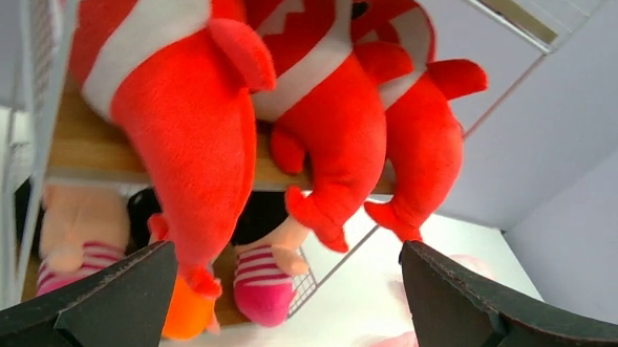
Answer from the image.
If I want a cropped picture showing the toy without the red shark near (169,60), should I cut from the right or left side?
(a) right (b) left
Answer:
(b) left
If the camera were pointing due south, would the toy be west or east of the red shark?
(a) west (b) east
Answer:
(a) west
If the red shark were perfectly sharp in this shot, would any blur on the toy come from it being behind the focus or in front of the focus?
(a) in front of the focus (b) behind the focus
Answer:
(b) behind the focus
To get the red shark sharp after focusing on the toy, would the focus have to move farther out?
(a) no (b) yes
Answer:
(a) no
